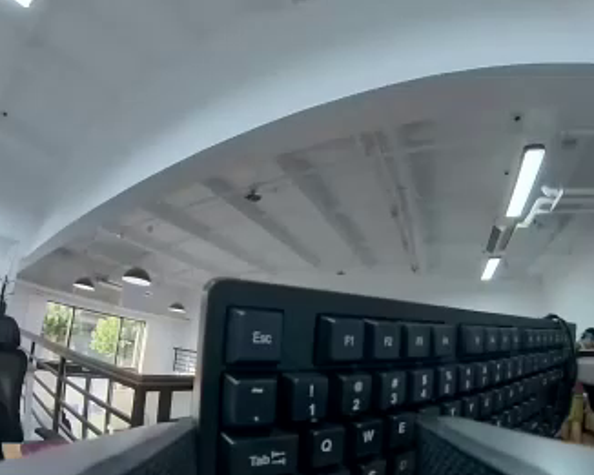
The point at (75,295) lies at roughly 5.77 m from the camera.
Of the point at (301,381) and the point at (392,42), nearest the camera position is the point at (301,381).
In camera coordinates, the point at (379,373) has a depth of 0.09 m.
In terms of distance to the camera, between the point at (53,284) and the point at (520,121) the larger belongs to the point at (53,284).
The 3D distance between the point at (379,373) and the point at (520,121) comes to 3.20 m.
